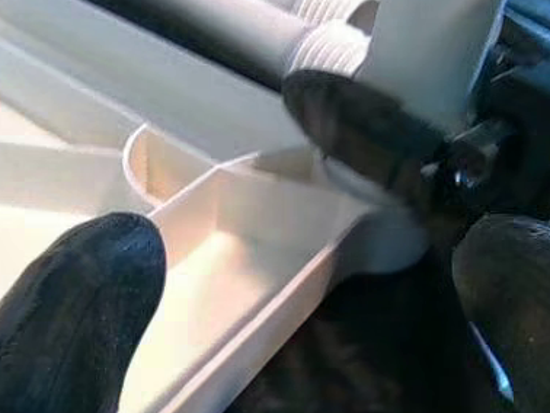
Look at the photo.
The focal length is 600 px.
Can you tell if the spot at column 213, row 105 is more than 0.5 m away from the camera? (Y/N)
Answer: N.
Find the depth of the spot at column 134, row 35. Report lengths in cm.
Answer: Looks like 24 cm.
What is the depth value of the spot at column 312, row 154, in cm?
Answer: Roughly 20 cm from the viewpoint.
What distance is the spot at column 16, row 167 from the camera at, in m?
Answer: The camera is 0.19 m from the spot at column 16, row 167.
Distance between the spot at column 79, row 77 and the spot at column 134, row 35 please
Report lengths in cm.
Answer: 4 cm or so.
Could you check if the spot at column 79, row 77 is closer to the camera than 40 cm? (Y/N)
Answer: Y.
